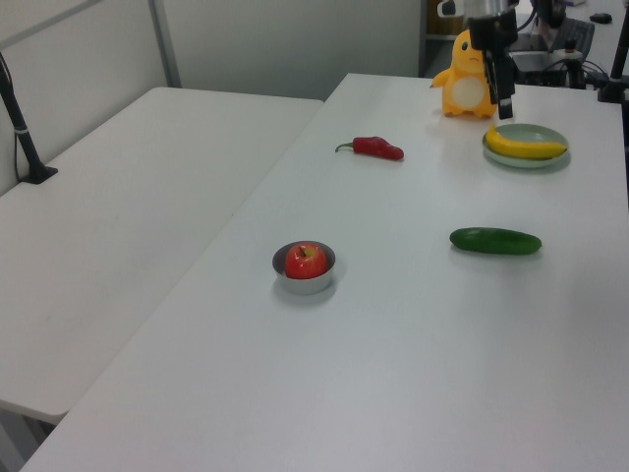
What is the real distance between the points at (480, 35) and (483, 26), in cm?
1.7
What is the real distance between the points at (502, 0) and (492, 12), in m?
0.022
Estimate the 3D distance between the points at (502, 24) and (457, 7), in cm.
8.0
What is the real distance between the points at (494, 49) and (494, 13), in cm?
5.8
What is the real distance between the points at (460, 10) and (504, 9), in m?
0.072
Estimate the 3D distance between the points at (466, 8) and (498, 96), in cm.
15.1
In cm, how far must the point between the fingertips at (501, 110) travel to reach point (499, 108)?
5.4
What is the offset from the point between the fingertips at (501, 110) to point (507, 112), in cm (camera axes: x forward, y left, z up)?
-5.3, 0.7, -1.4
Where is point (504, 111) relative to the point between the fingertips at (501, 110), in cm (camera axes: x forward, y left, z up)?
-5.6, 1.2, -1.3
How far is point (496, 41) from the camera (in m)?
0.967
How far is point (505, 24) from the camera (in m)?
0.957
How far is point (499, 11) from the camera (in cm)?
94.0
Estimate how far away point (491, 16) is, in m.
0.955
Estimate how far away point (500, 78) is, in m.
0.961
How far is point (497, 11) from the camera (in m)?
0.940
